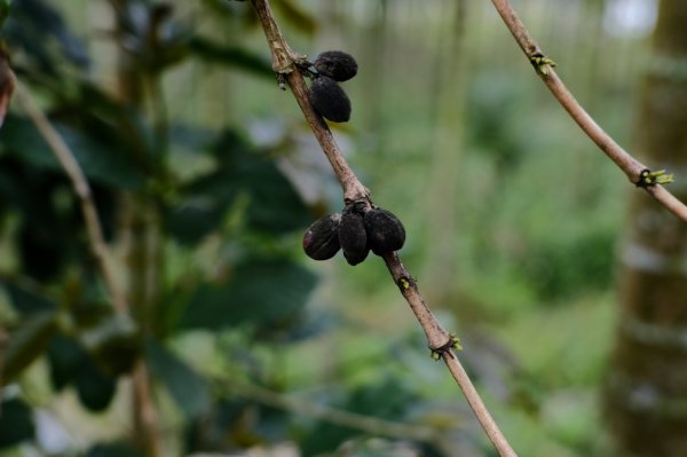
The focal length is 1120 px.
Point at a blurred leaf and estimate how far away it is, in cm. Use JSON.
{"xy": [234, 183], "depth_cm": 56.9}
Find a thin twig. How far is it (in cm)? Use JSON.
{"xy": [79, 189], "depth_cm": 46.8}
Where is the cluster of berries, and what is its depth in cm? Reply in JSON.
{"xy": [354, 234], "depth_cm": 32.2}
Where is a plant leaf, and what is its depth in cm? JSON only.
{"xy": [251, 296], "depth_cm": 57.6}
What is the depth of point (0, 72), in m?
0.37
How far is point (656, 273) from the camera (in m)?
0.75
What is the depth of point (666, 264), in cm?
74.3
